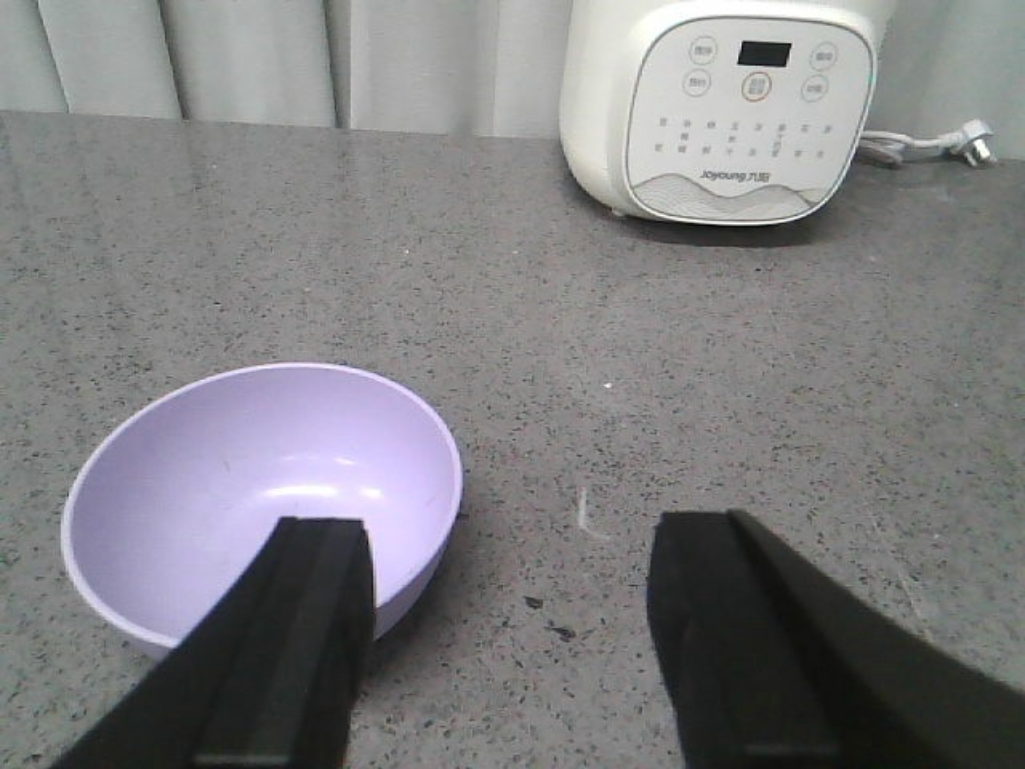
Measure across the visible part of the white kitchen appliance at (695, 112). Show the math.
Actual size ≈ 20.4 cm
Edge pixels: (561, 112), (865, 112)
Apparent size = 865 - 561 = 304 px
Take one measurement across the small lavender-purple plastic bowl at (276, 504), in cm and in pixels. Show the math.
Actual size ≈ 13.1 cm
Edge pixels: (62, 523), (460, 488)
Apparent size = sqrt((460 - 62)^2 + (523 - 488)^2) = 400 px
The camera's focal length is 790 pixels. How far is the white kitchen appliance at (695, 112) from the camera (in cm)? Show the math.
Distance from the camera = focal length * actual size / apparent size = 790 * 20.4 / 304 = 53.0 cm
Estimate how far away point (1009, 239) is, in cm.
58.9
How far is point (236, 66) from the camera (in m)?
0.671
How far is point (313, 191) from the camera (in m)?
0.594
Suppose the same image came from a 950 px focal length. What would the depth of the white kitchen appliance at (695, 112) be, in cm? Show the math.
Distance from the camera = focal length * actual size / apparent size = 950 * 20.4 / 304 = 63.8 cm
